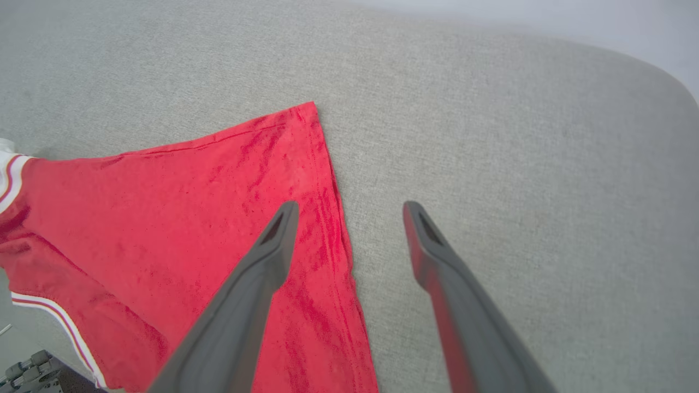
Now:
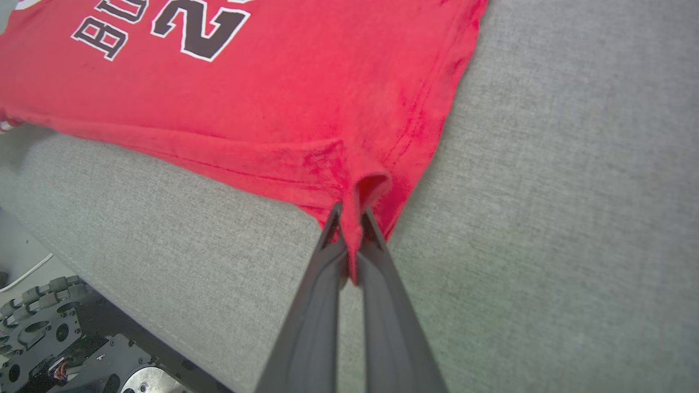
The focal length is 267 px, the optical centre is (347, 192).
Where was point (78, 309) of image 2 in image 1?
[60, 379]
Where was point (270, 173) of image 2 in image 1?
hidden
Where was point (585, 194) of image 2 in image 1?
[397, 327]
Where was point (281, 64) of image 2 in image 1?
[221, 232]
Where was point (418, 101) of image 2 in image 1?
[306, 267]
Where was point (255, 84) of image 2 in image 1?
[204, 247]
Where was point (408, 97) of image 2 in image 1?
[301, 264]
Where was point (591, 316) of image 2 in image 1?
out of view
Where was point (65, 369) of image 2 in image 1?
out of view
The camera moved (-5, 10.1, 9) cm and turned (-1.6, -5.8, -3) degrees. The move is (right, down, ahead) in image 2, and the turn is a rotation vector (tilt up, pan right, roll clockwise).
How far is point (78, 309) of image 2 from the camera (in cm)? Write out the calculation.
Match in image 1: (60, 379)
Lens distortion: too large to triangulate
Depth ≈ 38.6 cm
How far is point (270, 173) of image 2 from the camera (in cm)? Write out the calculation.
Match in image 1: hidden, so can't triangulate
Depth ≈ 14.1 cm
